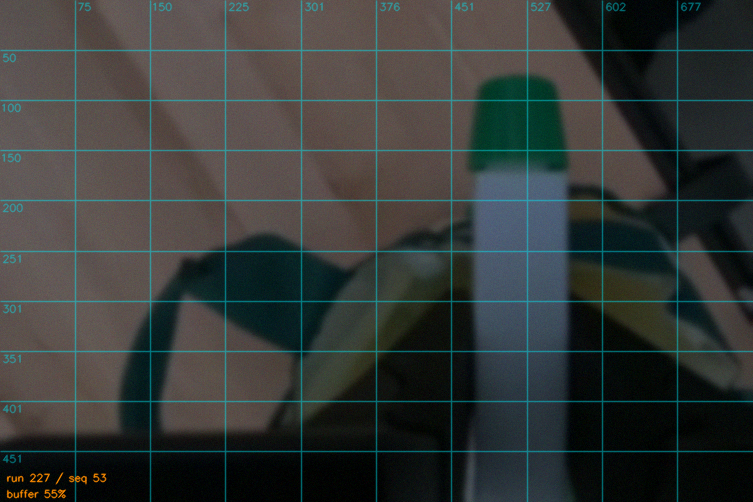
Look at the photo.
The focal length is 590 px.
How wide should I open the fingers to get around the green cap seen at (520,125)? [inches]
About 0.5in across.
